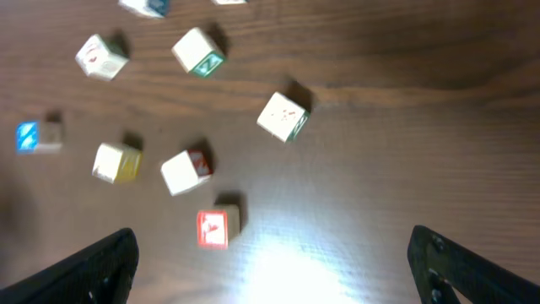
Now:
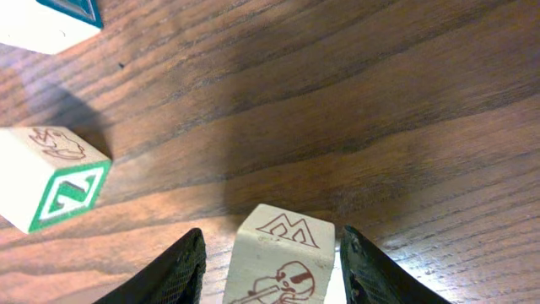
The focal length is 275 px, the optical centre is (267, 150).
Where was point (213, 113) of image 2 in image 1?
[279, 54]
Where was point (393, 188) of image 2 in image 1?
[340, 109]
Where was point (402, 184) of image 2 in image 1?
[343, 108]
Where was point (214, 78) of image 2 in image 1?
[286, 40]
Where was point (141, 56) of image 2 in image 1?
[258, 19]
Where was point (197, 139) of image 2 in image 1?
[268, 63]
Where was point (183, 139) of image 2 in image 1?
[262, 61]
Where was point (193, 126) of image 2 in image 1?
[269, 57]
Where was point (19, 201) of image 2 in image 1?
[194, 57]
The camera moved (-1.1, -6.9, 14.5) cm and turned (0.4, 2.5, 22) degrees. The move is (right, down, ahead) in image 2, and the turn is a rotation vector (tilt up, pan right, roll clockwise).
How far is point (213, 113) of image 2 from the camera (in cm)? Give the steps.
In image 1: (279, 54)
Lens distortion: small
Without the rotation = (279, 54) rotated by (-0.4, -2.5, -22) degrees = (231, 61)
Parallax in y = 61 - 113 = -52 px
Pixels from centre = 61 - 150 = -89 px
Depth = (focal length * move down - pixels from centre * move ahead) / parallax = (275 * (-6.9) - (-89) * 14.5) / (-52) = (-1897.5 - (-1290.5)) / (-52) = -607 / (-52) = 11.7 cm
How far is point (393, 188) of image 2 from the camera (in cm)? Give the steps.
In image 1: (340, 109)
Lens distortion: small
Without the rotation = (340, 109) rotated by (-0.4, -2.5, -22) degrees = (307, 89)
Parallax in y = 89 - 188 = -99 px
Pixels from centre = 89 - 150 = -61 px
Depth = (focal length * move down - pixels from centre * move ahead) / parallax = (275 * (-6.9) - (-61) * 14.5) / (-99) = (-1897.5 - (-884.5)) / (-99) = -1013 / (-99) = 10.2 cm
